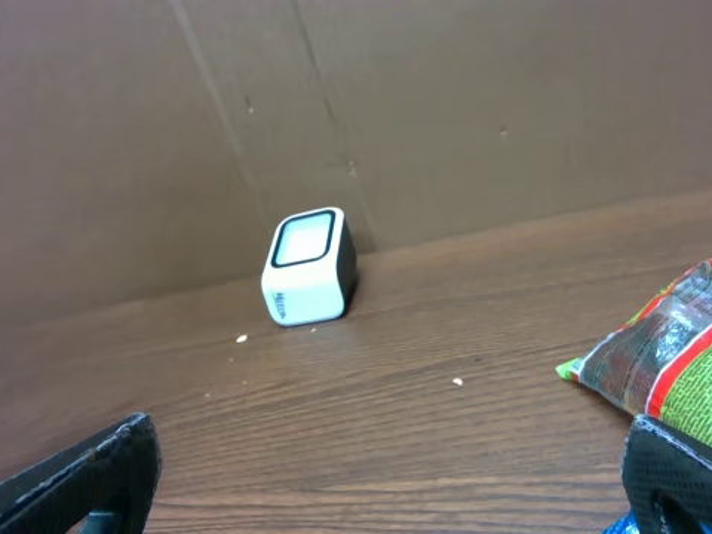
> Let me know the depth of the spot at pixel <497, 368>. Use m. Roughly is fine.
0.38 meters
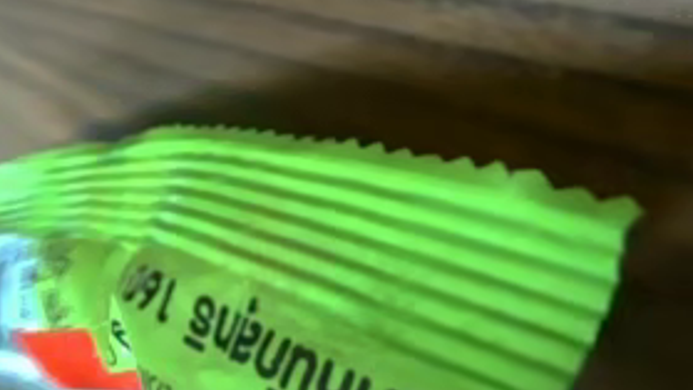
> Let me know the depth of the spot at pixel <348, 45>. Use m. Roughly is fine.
0.11 meters
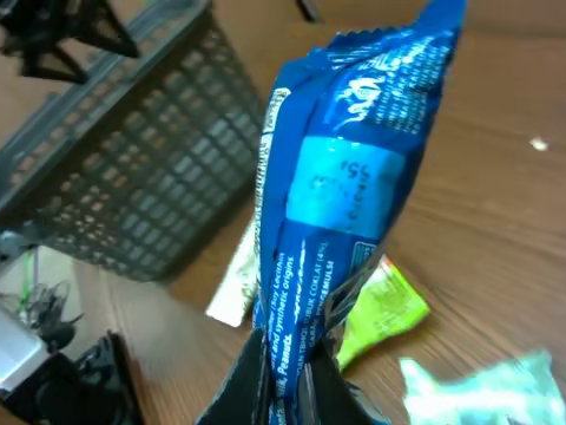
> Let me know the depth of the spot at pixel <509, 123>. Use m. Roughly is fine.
0.47 meters
